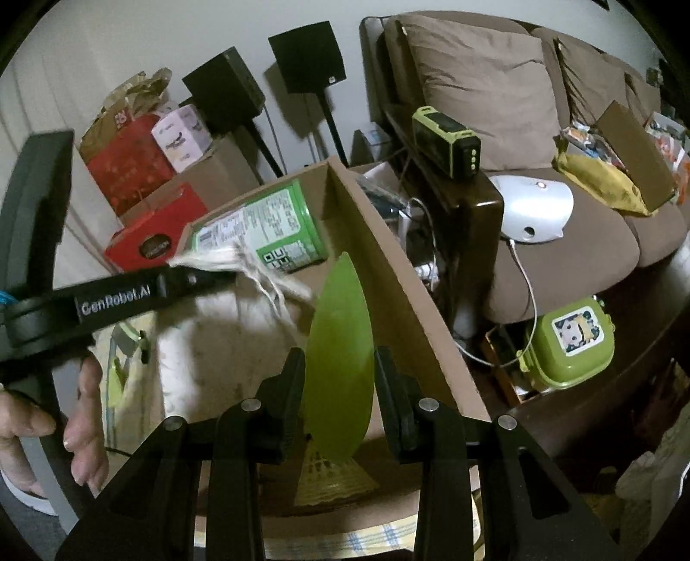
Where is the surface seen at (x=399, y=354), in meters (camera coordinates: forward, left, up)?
(0.231, -0.055, -0.061)

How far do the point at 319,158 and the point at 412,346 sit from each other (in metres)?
0.986

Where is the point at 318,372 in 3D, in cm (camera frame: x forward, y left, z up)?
(12.0, 0.9, -4.0)

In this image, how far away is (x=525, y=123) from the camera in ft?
1.721

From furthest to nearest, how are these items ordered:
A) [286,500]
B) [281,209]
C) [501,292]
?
[501,292]
[281,209]
[286,500]

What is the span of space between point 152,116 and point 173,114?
0.238ft

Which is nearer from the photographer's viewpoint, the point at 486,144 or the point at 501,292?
the point at 501,292

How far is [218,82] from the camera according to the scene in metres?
0.468

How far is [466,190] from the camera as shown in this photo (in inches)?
14.53

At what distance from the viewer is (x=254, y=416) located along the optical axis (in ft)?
0.238

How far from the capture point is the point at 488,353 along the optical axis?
0.675 m

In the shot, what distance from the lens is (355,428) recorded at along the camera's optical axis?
4.45 inches

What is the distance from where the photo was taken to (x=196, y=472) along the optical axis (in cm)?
6.0

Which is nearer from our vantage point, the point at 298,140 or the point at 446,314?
the point at 446,314

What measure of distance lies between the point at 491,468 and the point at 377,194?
0.583 meters

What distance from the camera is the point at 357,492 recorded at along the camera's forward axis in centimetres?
14.4

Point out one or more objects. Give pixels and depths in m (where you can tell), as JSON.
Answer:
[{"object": "green can", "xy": [268, 229], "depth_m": 0.262}, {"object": "thin green plastic lid", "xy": [341, 345], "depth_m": 0.123}, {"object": "open cardboard box", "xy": [388, 242], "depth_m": 0.200}, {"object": "brown sofa", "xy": [561, 259], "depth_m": 0.417}, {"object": "green lunch box", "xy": [569, 345]}, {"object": "yellow packet", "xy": [332, 479], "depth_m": 0.153}]

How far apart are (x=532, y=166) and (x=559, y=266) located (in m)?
0.379
